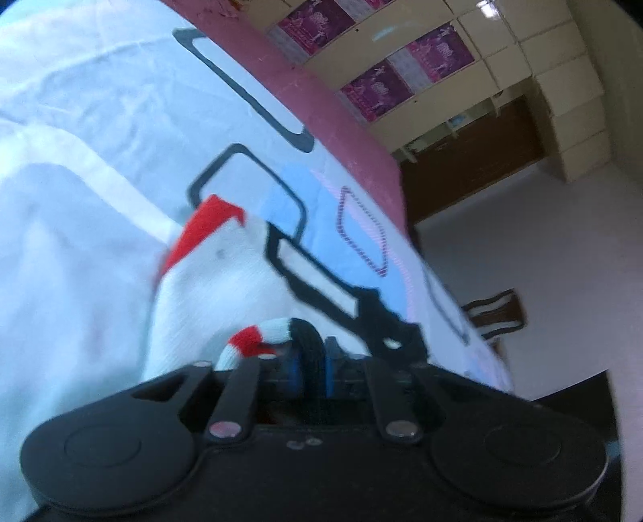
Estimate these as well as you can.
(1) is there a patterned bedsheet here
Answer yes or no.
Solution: Yes.
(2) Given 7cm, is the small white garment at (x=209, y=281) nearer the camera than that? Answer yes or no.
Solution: No.
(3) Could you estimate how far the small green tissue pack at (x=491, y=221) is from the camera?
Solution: I don't see the small green tissue pack anywhere in the frame.
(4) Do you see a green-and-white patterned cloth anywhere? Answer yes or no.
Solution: No.
